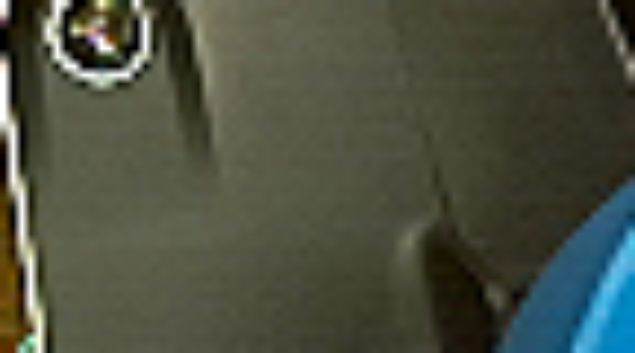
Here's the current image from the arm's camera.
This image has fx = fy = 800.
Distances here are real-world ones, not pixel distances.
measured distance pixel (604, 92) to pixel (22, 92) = 0.376 m
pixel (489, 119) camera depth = 0.520 m
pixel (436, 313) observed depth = 0.426 m
